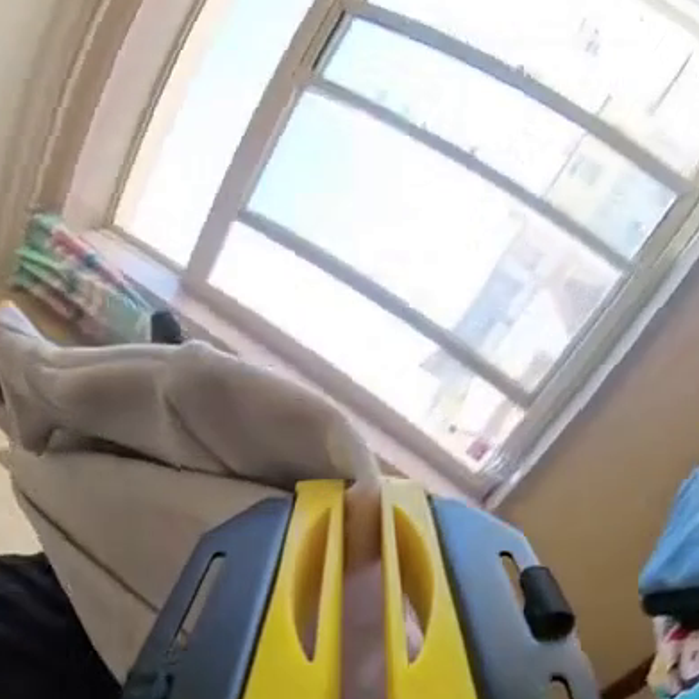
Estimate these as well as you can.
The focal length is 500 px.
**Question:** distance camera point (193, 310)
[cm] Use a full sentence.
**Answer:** The depth of point (193, 310) is 138.2 centimeters.

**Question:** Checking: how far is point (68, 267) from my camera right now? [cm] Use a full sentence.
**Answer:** The estimated depth of point (68, 267) from the camera is 119.7 centimeters.

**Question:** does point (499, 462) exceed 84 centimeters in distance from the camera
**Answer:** yes

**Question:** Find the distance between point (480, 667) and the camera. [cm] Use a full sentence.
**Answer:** From the viewpoint of this photo, point (480, 667) is 6.2 centimeters away.

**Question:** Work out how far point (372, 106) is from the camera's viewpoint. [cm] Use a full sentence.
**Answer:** The distance from the camera to point (372, 106) comes out to 123.5 centimeters.

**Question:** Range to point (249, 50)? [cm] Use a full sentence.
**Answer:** The distance from the camera to point (249, 50) is 132.1 centimeters.

